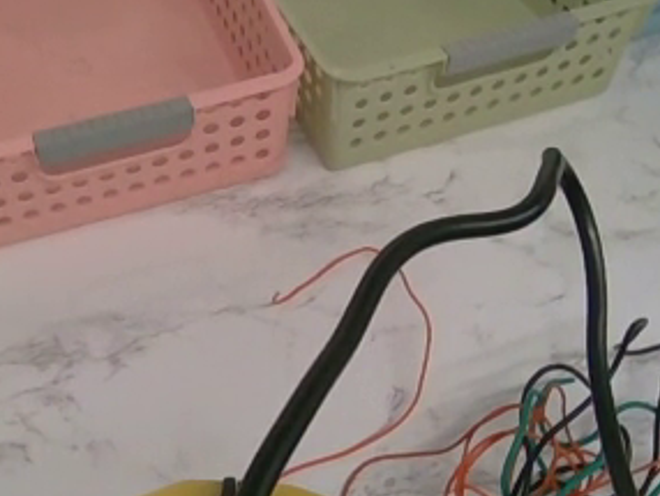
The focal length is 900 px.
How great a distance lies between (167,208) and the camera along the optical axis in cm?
51.0

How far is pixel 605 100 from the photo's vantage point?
58.8cm

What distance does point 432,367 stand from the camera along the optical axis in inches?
17.87

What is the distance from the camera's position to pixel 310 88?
501mm

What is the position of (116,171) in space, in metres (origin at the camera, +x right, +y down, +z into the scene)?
(-0.113, -0.040, 0.469)

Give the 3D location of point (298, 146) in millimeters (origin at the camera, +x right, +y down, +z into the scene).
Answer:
(-20, -61, 547)

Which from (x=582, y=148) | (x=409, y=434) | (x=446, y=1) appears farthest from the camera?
(x=446, y=1)

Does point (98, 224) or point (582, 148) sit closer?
point (98, 224)

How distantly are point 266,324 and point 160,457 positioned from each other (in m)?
0.09

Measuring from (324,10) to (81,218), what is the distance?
0.800 ft

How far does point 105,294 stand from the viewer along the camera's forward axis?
1.544 feet

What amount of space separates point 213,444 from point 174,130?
15.7 centimetres

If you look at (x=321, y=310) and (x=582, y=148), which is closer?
(x=321, y=310)

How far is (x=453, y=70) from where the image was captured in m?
0.49

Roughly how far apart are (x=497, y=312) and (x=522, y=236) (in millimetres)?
56

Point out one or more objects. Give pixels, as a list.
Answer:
- thicker black cable (398, 257)
- thin red wire (425, 337)

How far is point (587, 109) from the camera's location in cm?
58.1

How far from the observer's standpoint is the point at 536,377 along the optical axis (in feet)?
1.35
